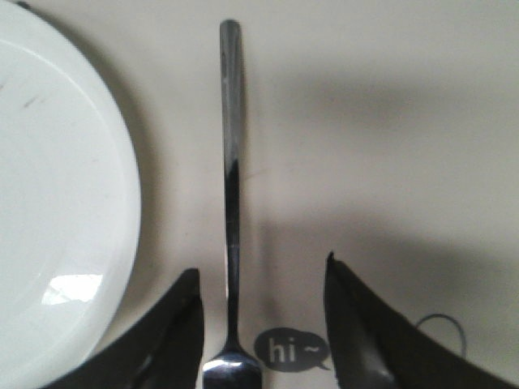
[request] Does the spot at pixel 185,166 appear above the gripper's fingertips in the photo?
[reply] Yes.
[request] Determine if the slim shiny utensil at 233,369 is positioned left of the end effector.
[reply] Yes.
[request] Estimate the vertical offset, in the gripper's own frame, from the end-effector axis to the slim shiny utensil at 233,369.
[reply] Down by 53 millimetres.
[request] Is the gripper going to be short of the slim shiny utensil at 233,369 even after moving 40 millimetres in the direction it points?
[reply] No.
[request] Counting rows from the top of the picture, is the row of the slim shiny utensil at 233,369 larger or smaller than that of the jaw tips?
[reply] Larger.
